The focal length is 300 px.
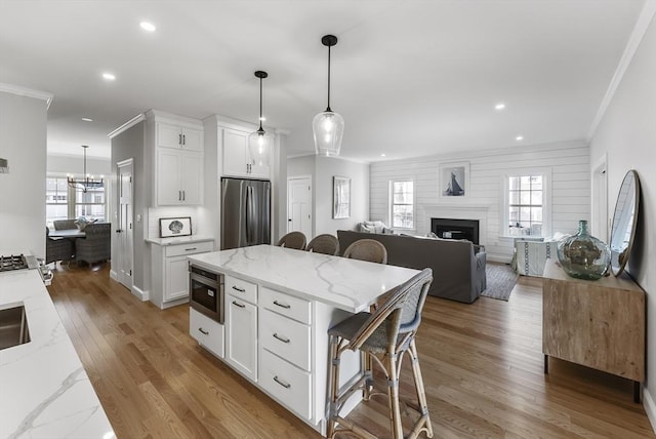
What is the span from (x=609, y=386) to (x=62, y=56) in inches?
205

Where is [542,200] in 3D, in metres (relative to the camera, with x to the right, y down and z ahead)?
(4.63, -0.41, 6.48)

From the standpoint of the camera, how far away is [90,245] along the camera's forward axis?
6059mm

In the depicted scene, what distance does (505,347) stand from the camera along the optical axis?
2.91 m

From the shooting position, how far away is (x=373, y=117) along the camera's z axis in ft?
14.5

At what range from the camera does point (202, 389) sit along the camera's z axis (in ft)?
7.36

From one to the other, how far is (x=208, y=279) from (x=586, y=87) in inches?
173

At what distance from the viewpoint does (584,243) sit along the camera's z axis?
7.80 feet

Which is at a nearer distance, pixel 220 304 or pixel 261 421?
pixel 261 421

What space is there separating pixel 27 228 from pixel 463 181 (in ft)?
26.1

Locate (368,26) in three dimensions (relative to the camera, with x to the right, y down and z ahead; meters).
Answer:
(0.29, -1.39, 2.17)

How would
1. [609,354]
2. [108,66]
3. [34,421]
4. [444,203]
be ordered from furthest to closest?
[444,203]
[108,66]
[609,354]
[34,421]

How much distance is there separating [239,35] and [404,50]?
1.34 meters

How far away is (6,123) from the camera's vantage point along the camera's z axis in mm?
3209

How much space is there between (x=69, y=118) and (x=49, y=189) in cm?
457

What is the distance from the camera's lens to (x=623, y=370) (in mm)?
2117

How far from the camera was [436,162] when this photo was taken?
7.85 m

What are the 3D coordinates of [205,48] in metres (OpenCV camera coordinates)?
(-1.01, -1.41, 2.47)

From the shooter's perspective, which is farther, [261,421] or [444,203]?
[444,203]

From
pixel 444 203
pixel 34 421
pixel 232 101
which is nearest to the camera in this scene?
pixel 34 421

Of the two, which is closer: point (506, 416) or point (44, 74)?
point (506, 416)

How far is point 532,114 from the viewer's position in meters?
4.30

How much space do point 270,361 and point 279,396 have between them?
0.22 meters
